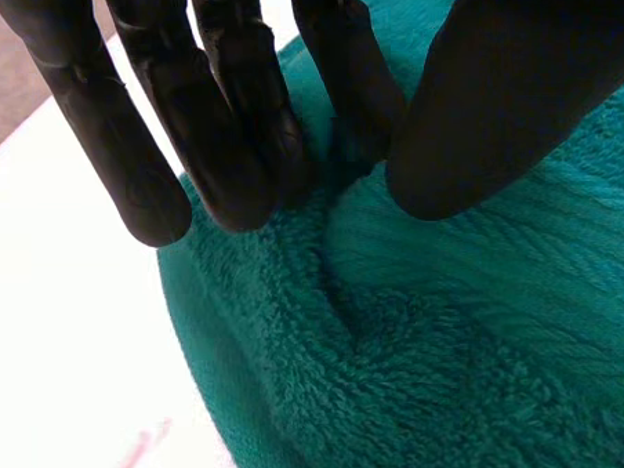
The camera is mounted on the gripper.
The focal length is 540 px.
Say whether the surface at column 82, row 434 sits closer to the lens than the surface at column 65, row 240 does.
=> yes
Camera distance of the surface at column 57, row 352? Tell me briefly.
=> I'd estimate 0.251 m.
Is the surface at column 126, row 246 nearer to the point the photo was taken from than the surface at column 83, row 374?
=> no
